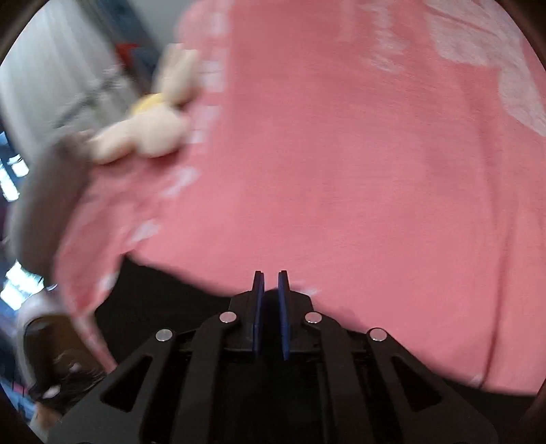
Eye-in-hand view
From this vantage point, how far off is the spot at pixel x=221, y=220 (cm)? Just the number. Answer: 30.9
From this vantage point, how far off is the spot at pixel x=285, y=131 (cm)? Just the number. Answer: 29.0
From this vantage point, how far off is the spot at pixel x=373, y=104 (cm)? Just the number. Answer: 21.6
